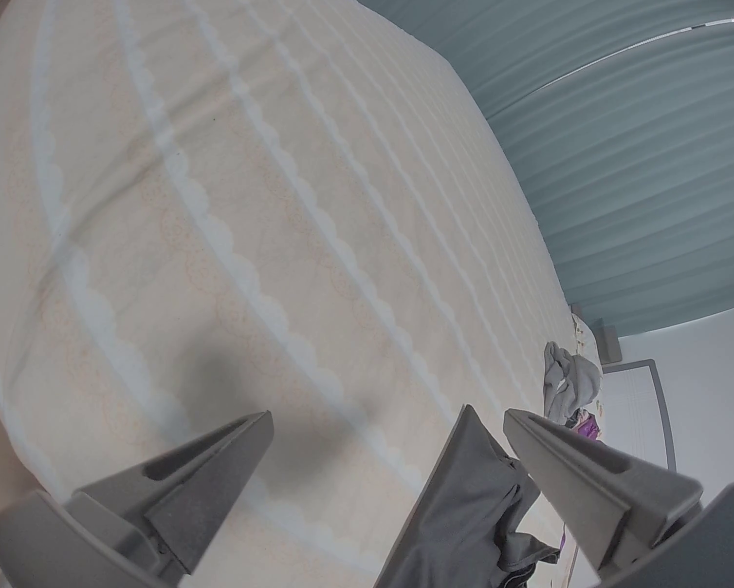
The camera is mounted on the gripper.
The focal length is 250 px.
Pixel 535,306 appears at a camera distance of 22.2 inches.
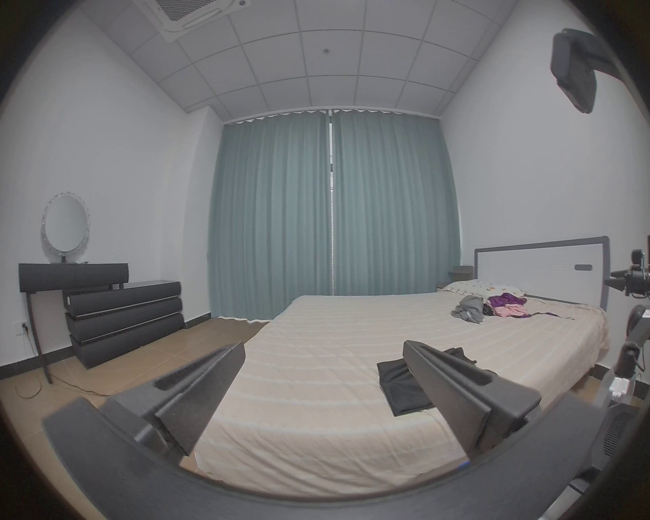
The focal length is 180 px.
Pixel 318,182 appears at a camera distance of 79.4 inches.
